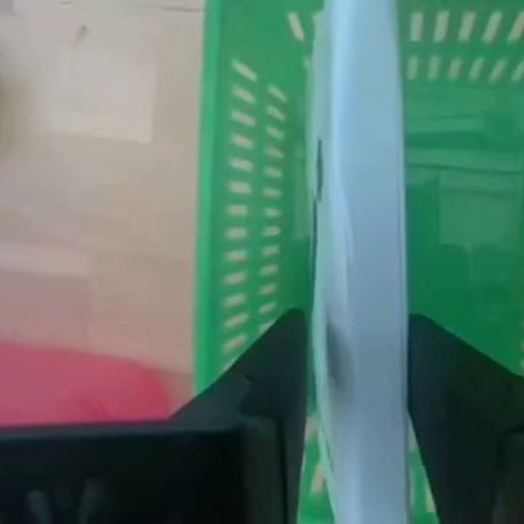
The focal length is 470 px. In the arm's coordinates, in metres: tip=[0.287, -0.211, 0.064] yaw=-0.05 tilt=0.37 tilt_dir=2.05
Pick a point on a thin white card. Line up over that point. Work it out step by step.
Thin white card: pixel (354, 219)
Going straight down, the gripper lands at: (370, 339)
Offset right in the image ≈ -0.001 m
Offset up in the image ≈ 0.027 m
Image right, in the arm's axes = (cos(yaw), sin(yaw)) = (cos(-0.05), sin(-0.05)) = (0.999, -0.050)
Image up, in the arm's axes = (-sin(yaw), cos(yaw)) = (0.050, 0.999)
Move = offset right × image right + offset up × image up = -0.001 × (0.999, -0.050) + 0.027 × (0.050, 0.999) = (0.000, 0.027) m
New position = tip + move = (0.287, -0.211) + (0.000, 0.027) = (0.287, -0.184) m
Length of the move = √(0.000² + 0.027²) = 0.027 m
Already lined up (within 0.02 m)? 0.027 ≥ 0.02, so no
